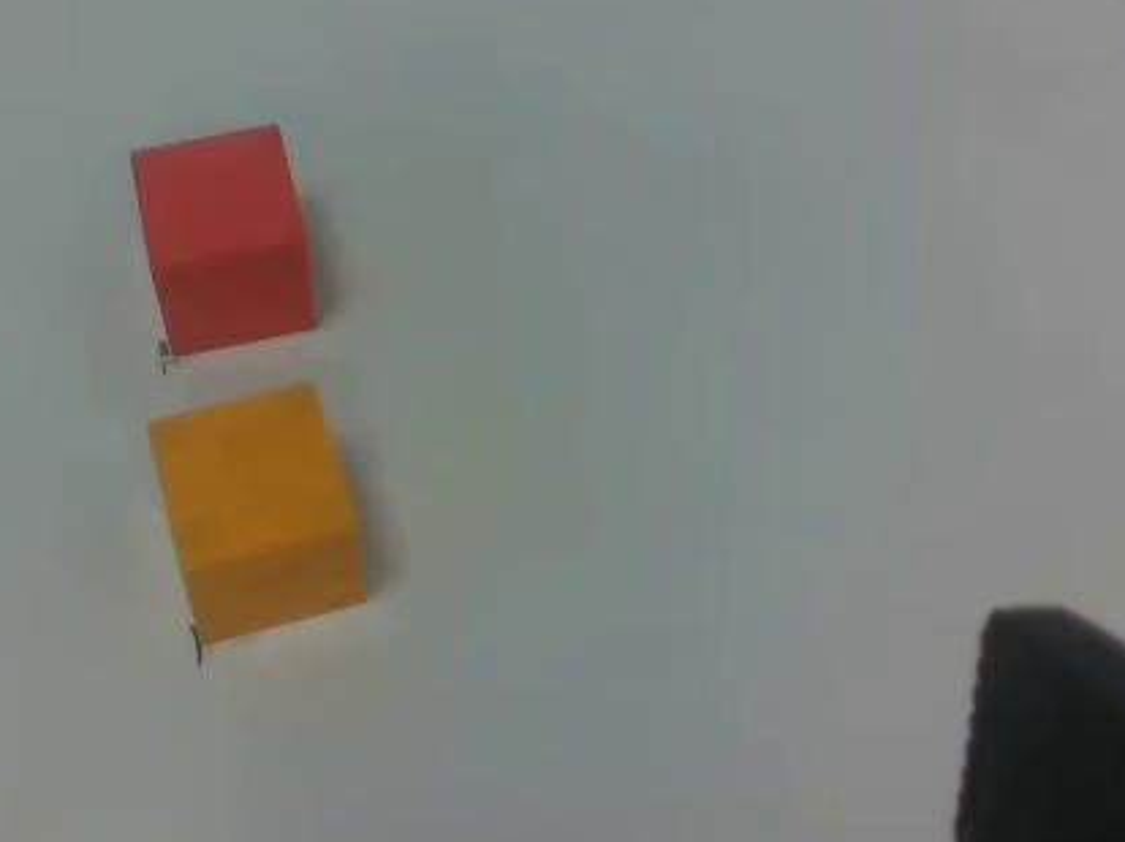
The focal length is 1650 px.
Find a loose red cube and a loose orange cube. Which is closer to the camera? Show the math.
Loose red cube: pixel (224, 232), depth ≈ 41.7 cm
Loose orange cube: pixel (254, 509), depth ≈ 37.2 cm
Depths: 37.2 < 41.7
Closer: loose orange cube
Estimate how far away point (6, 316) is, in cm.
46.5
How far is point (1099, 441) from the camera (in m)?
0.422
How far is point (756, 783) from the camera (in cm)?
37.0
